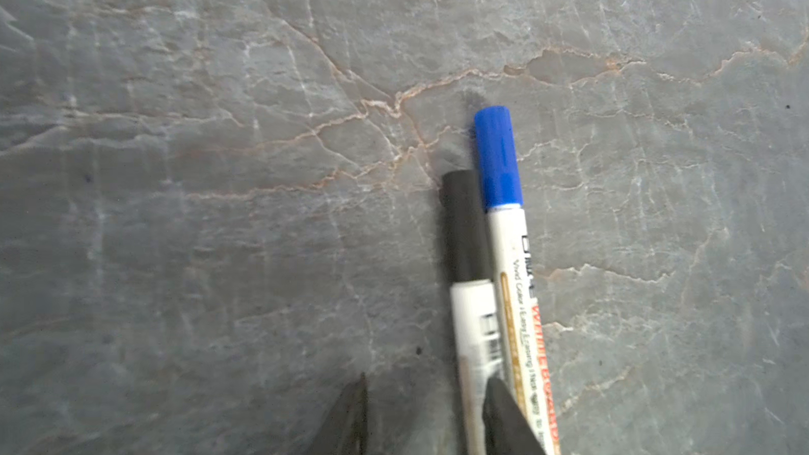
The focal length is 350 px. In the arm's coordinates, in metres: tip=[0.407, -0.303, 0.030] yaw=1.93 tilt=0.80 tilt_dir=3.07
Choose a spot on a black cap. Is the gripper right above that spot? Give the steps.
Black cap: at (467, 238)
Spot straight below the gripper: (398, 394)
Offset right in the image: about 0.020 m
Offset up in the image: about 0.046 m
Image right, in the arm's axes = (cos(yaw), sin(yaw)) = (cos(1.93), sin(1.93)) = (-0.352, 0.936)
Image up, in the arm's axes = (-sin(yaw), cos(yaw)) = (-0.936, -0.352)
Move = offset right * image right + offset up * image up = 0.020 * (-0.352, 0.936) + 0.046 * (-0.936, -0.352) = (-0.050, 0.003) m
Goal = tip + move = (0.407, -0.303) + (-0.050, 0.003) = (0.357, -0.300) m
Length of the move = sqrt((-0.050)^2 + 0.003^2) = 0.050 m
Lined up (within 0.02 m)? 0.050 >= 0.02, so no
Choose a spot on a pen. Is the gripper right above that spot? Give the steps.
Pen: at (474, 293)
Spot straight below the gripper: (398, 394)
Offset right in the image: about 0.023 m
Offset up in the image: about 0.029 m
Image right, in the arm's axes = (cos(yaw), sin(yaw)) = (cos(1.93), sin(1.93)) = (-0.352, 0.936)
Image up, in the arm's axes = (-sin(yaw), cos(yaw)) = (-0.936, -0.352)
Move = offset right * image right + offset up * image up = 0.023 * (-0.352, 0.936) + 0.029 * (-0.936, -0.352) = (-0.035, 0.011) m
Goal = tip + move = (0.407, -0.303) + (-0.035, 0.011) = (0.372, -0.292) m
Length of the move = sqrt((-0.035)^2 + 0.011^2) = 0.037 m
Lined up (within 0.02 m)? 0.037 >= 0.02, so no
